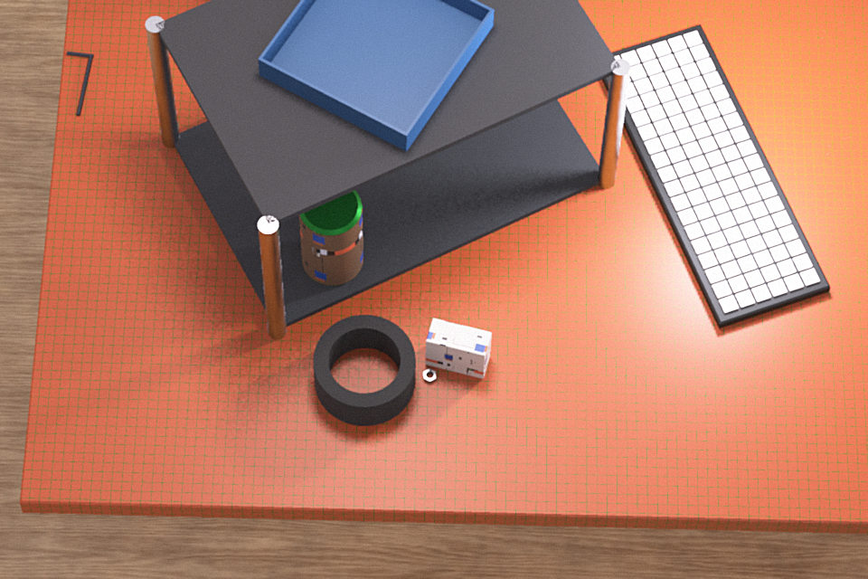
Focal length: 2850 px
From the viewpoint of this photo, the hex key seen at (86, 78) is 319 cm away.
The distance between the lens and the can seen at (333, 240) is 297 cm.
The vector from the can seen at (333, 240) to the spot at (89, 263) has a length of 29 cm.
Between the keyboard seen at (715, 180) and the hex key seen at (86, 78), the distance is 71 cm.
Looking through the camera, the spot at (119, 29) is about 323 cm away.
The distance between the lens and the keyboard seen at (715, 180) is 313 cm.
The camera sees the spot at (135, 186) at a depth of 313 cm.
